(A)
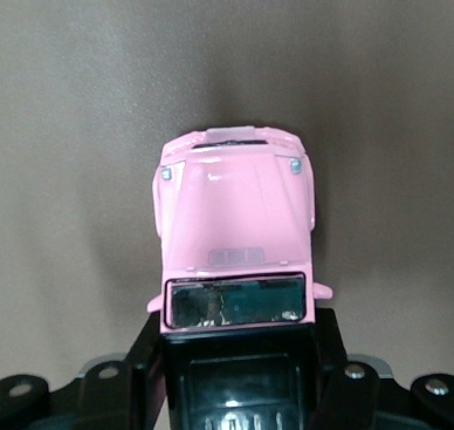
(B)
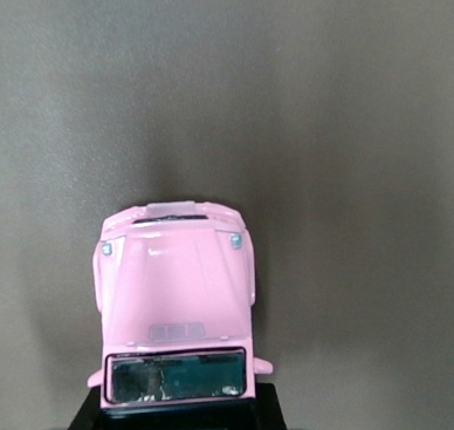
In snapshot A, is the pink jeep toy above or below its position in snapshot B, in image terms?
above
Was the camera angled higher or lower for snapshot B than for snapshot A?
higher
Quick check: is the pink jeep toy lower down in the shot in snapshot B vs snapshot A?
yes
